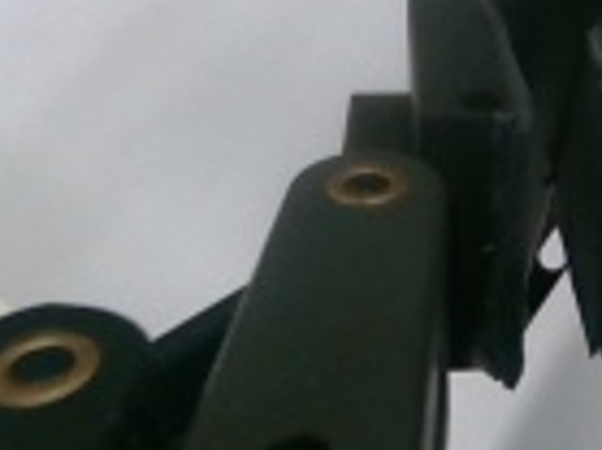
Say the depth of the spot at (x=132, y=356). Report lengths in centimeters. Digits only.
6.9
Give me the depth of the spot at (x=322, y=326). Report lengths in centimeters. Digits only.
6.7
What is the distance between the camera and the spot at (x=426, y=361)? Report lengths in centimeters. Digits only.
6.3
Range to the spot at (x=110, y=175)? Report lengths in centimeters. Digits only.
32.5
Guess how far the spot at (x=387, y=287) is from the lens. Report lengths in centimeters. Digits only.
7.0
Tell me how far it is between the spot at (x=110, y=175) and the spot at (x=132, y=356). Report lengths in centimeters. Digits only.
26.2
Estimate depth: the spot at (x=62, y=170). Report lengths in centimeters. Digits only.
32.5
